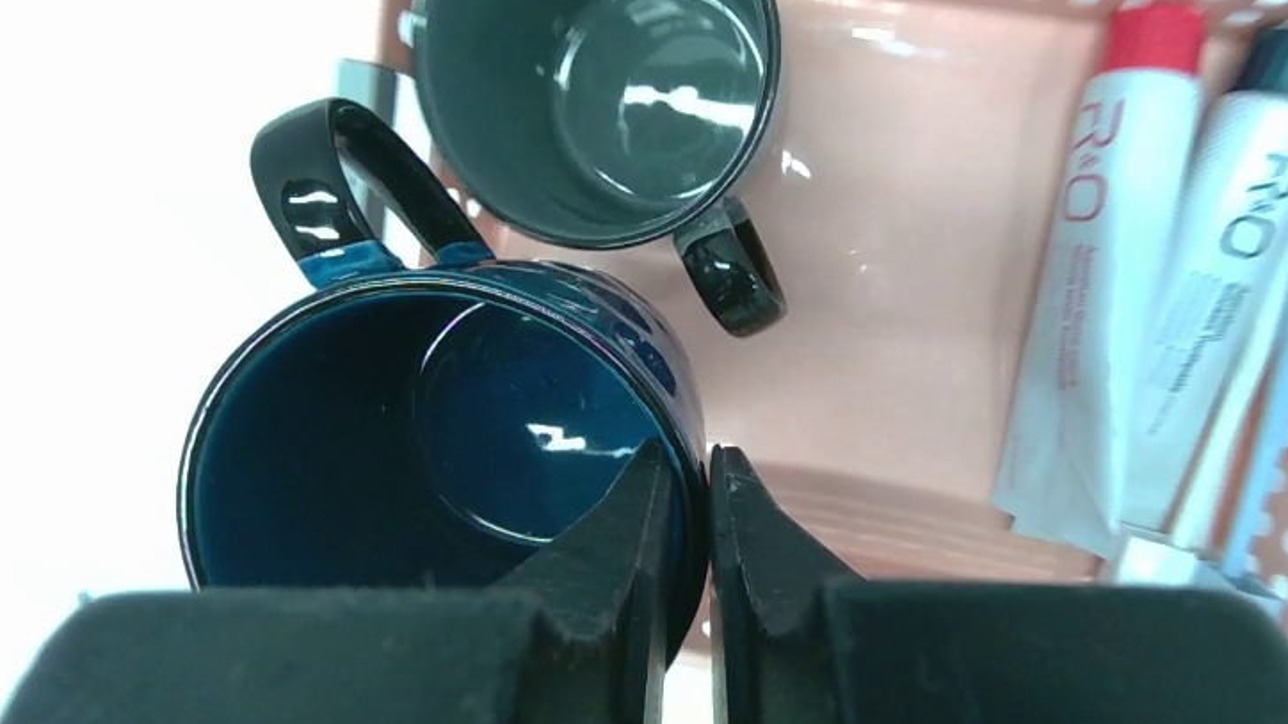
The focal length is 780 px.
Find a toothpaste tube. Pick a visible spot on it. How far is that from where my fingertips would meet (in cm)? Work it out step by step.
Where the fingertips would meet: at (688, 455), depth: about 14.9 cm
Toothpaste tube: at (1057, 486), depth: about 24.5 cm
Ahead = object depth - fingertip depth = 24.5 - 14.9 = 9.6 cm
Right of the fingertips: about 11.5 cm
Down from the fingertips: about 2.2 cm
Straight-line distance = sqrt(ahead^2 + right^2 + down^2) = sqrt(9.6^2 + 11.5^2 + 2.2^2) = 15.1 cm
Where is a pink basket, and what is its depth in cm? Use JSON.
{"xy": [943, 24], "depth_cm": 25.0}
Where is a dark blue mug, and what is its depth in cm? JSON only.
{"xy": [424, 422], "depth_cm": 17.8}
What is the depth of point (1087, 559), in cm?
27.2
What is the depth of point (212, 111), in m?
0.288
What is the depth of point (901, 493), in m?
0.278
